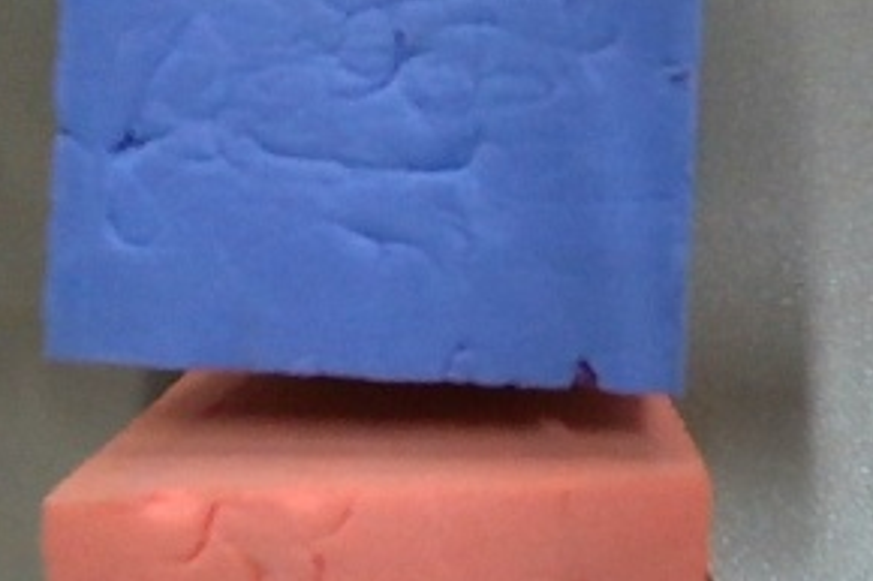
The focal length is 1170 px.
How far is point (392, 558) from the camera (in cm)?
10.2
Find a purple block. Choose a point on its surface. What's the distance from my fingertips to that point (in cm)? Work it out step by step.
Where the fingertips would meet: pixel (420, 558), depth ≈ 16.4 cm
Purple block: pixel (380, 67), depth ≈ 10.6 cm
Forward = object depth - fingertip depth = 10.6 - 16.4 = -5.8 cm
Right of the fingertips ≈ 0.0 cm
Down from the fingertips ≈ -6.6 cm
Straight-line distance = √(forward² + right² + down²) = √((-5.8)² + 0.0² + (-6.6)²) = 8.8 cm
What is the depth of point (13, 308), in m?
0.173
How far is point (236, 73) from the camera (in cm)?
10.7
